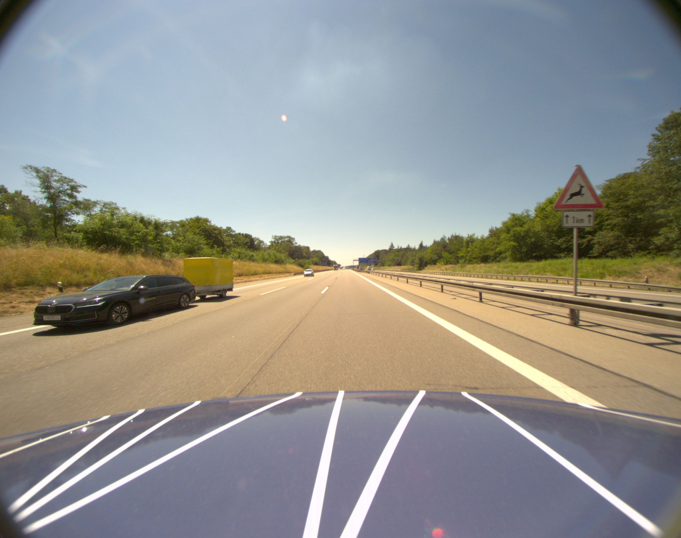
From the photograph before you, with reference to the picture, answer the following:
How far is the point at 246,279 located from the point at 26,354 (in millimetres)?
27771

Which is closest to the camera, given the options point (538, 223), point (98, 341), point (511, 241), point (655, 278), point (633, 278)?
point (98, 341)

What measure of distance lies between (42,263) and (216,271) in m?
9.23

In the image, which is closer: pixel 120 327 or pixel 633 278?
pixel 120 327

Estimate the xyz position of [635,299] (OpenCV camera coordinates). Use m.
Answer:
(15.36, 1.44, 12.53)

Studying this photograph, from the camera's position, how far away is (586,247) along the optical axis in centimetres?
4089

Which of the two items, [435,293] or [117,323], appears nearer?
[117,323]

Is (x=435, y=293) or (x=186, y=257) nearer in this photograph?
(x=435, y=293)

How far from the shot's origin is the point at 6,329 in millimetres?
7662

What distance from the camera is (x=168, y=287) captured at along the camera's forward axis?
32.0 feet

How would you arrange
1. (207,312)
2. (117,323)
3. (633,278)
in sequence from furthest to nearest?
(633,278) → (207,312) → (117,323)

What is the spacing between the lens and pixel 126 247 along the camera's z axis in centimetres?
2011

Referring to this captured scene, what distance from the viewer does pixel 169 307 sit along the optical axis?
29.8 feet

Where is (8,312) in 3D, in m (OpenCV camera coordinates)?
(-13.17, 1.60, 9.44)

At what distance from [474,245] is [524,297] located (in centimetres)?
8072

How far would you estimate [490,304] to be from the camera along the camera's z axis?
971 cm

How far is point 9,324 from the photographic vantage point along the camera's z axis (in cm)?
852

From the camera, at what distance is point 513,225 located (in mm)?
49367

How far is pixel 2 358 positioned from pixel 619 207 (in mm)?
57565

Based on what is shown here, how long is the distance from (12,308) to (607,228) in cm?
6229

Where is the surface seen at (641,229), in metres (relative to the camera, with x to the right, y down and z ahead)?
(41.35, -5.75, 32.97)

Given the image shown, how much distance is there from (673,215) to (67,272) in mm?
52011

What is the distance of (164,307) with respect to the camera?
8819 mm
